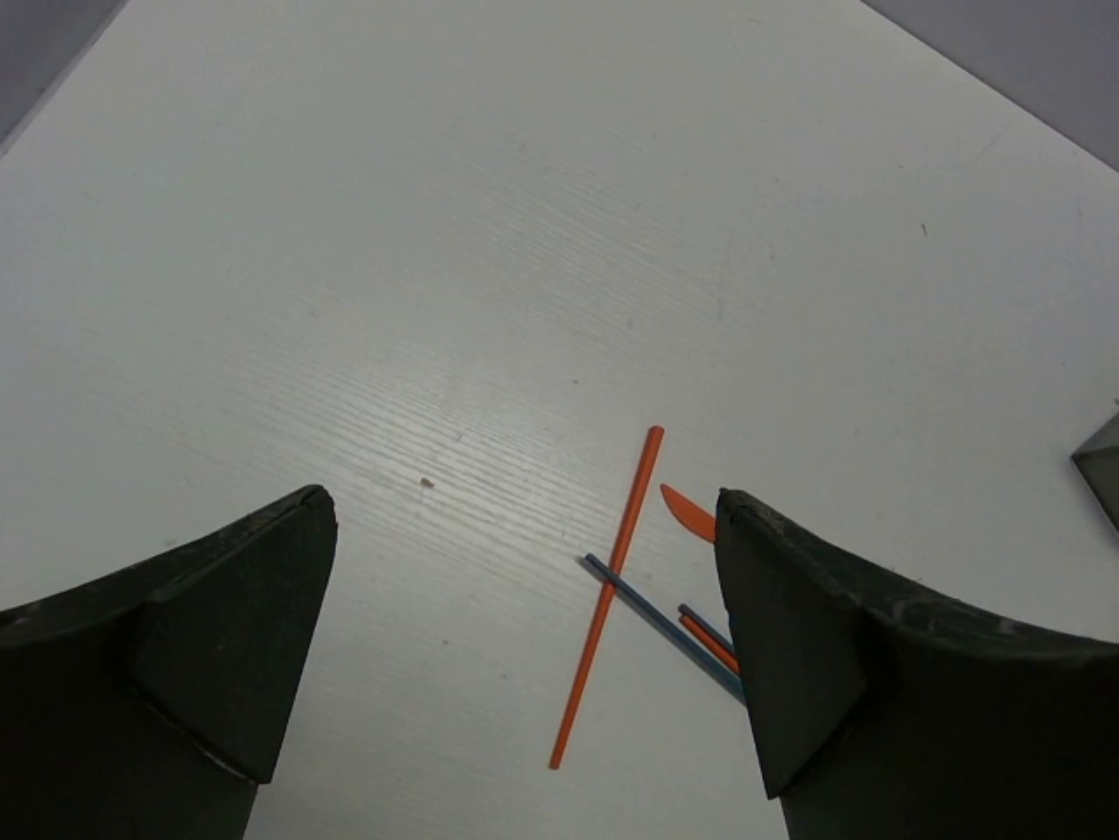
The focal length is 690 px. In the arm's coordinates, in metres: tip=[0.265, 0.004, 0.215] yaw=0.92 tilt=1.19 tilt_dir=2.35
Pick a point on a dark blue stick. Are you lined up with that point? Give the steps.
Dark blue stick: at (647, 611)
Going straight down, the gripper lands at: (401, 568)
Error right in the image ~ 0.129 m
Error up in the image ~ -0.020 m
Image right, in the arm's axes = (cos(yaw), sin(yaw)) = (cos(0.92), sin(0.92)) = (0.606, 0.796)
Image up, in the arm's axes = (-sin(yaw), cos(yaw)) = (-0.796, 0.606)
Move = error right * image right + error up * image up = 0.129 * (0.606, 0.796) + (-0.020) * (-0.796, 0.606) = (0.094, 0.091) m
Goal = tip + move = (0.265, 0.004) + (0.094, 0.091) = (0.359, 0.095) m
Length of the move = sqrt(0.094**2 + 0.091**2) = 0.131 m
Lined up (within 0.02 m)? 0.131 >= 0.02, so no
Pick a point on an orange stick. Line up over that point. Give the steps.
Orange stick: at (654, 438)
Going straight down, the gripper lands at: (401, 568)
Error right in the image ~ 0.137 m
Error up in the image ~ 0.076 m
Image right, in the arm's axes = (cos(yaw), sin(yaw)) = (cos(0.92), sin(0.92)) = (0.606, 0.796)
Image up, in the arm's axes = (-sin(yaw), cos(yaw)) = (-0.796, 0.606)
Move = error right * image right + error up * image up = 0.137 * (0.606, 0.796) + 0.076 * (-0.796, 0.606) = (0.023, 0.155) m
Goal = tip + move = (0.265, 0.004) + (0.023, 0.155) = (0.288, 0.159) m
Length of the move = sqrt(0.023**2 + 0.155**2) = 0.157 m
Lined up before moving (within 0.02 m)? 0.157 >= 0.02, so no
